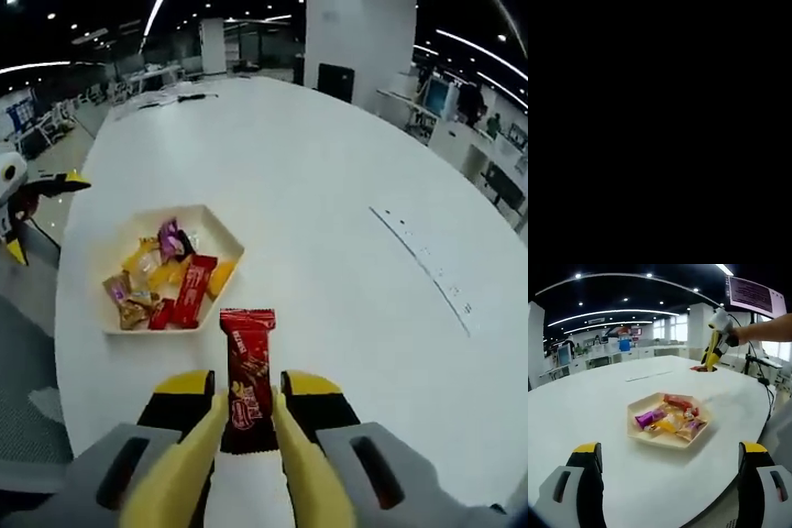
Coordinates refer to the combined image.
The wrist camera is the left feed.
[INFO] farther object (the spot at pixel (343, 385) | the flat red foil-wrapped snack bar seen at (248, 374)): The spot at pixel (343, 385)
[INFO] camera depth of the spot at pixel (69, 280): 28 cm
[INFO] the spot at pixel (367, 340) observed depth: 25 cm
[INFO] the white worktop seen at (342, 220) depth: 37 cm
[INFO] measured depth of the spot at pixel (177, 100): 89 cm
